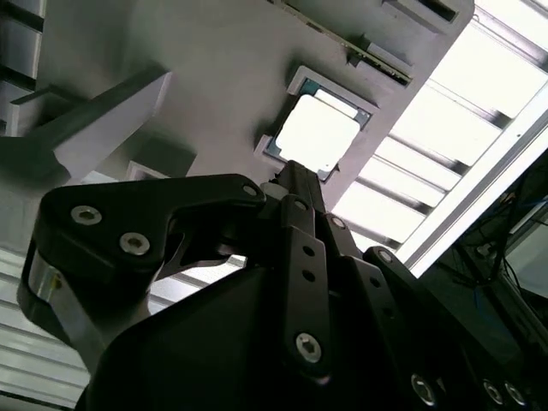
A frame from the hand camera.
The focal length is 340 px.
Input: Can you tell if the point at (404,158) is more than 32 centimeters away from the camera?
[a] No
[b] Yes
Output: [a]
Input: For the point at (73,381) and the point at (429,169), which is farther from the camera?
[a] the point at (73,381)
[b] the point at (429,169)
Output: [a]
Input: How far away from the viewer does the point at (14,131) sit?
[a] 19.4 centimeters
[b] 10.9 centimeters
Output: [a]
